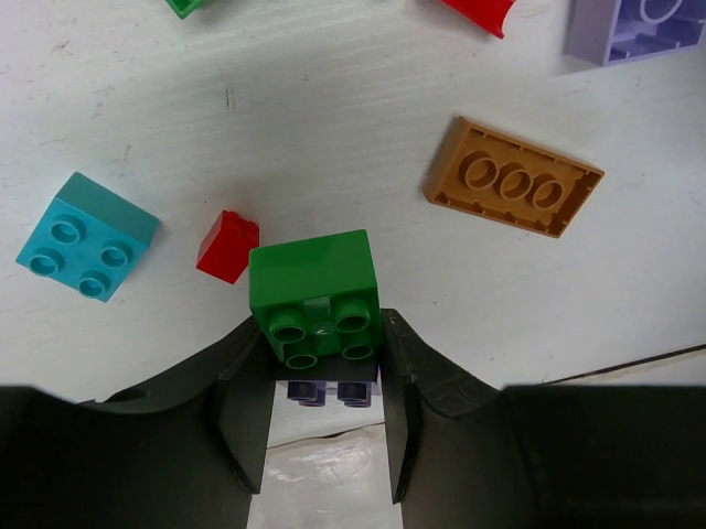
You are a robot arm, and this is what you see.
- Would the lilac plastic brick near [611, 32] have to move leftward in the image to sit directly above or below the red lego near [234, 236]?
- Yes.
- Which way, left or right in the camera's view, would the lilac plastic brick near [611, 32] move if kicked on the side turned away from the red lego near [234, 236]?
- Left.
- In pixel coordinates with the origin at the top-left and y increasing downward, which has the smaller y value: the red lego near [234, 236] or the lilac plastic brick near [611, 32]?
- The lilac plastic brick.
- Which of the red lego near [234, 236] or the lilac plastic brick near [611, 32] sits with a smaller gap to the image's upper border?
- The lilac plastic brick.
